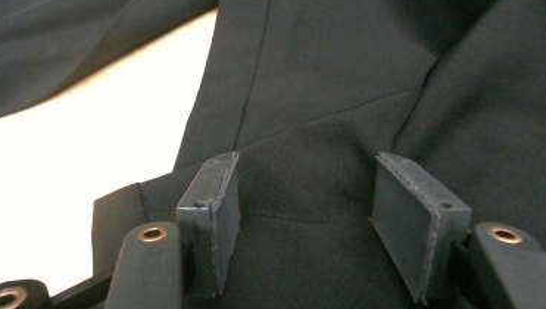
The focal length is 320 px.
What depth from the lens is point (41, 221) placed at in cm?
12.0

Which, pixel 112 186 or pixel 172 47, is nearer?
pixel 112 186

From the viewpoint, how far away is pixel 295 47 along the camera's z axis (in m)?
0.161

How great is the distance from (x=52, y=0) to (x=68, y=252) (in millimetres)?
134

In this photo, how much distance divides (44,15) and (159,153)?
0.350 ft

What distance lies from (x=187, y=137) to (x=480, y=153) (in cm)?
10.8

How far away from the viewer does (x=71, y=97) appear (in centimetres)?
14.9

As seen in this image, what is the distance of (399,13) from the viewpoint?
0.541ft

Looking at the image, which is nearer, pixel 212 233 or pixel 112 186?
pixel 212 233

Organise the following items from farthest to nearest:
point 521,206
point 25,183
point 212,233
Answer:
point 25,183 → point 521,206 → point 212,233

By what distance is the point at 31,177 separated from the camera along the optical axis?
0.422 feet

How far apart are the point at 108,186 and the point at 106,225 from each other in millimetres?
35

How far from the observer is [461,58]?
136 mm

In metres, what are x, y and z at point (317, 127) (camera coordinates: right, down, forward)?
(0.017, -0.010, 0.122)

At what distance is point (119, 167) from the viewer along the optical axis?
5.14 inches

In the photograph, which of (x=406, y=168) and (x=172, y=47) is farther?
(x=172, y=47)

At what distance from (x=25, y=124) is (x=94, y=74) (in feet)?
0.121

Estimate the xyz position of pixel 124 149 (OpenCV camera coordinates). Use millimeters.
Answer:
(-62, -2, 134)

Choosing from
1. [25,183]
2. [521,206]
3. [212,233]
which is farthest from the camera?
[25,183]

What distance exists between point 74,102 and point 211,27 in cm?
7.6

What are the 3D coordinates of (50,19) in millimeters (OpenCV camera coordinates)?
(-113, -69, 165)

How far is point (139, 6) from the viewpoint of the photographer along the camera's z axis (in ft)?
0.540

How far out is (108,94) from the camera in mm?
149
